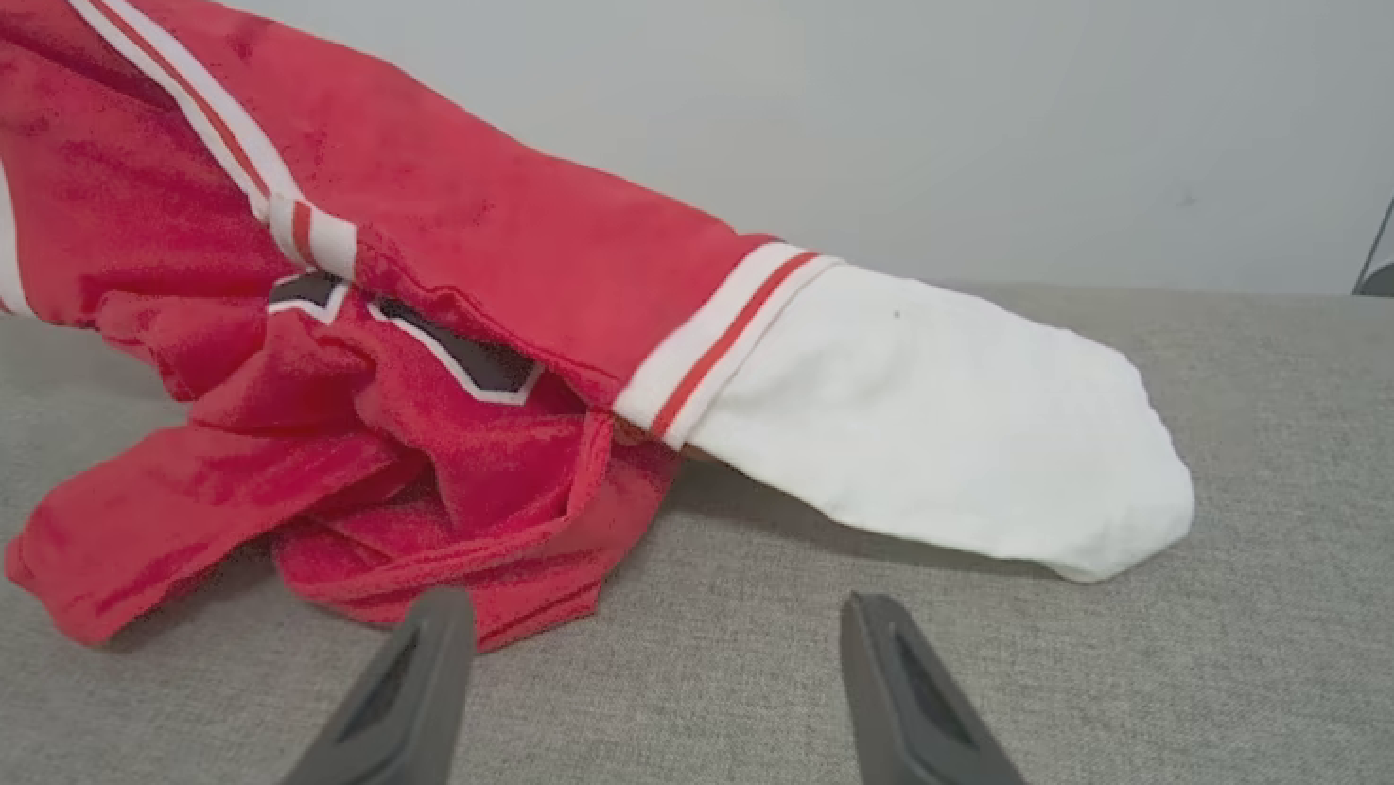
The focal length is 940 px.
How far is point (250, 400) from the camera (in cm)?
22.7
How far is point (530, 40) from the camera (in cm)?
52.6
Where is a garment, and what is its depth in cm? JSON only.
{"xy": [112, 159], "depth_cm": 25.7}
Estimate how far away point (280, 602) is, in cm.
24.0
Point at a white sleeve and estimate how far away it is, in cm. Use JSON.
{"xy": [920, 411], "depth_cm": 22.8}
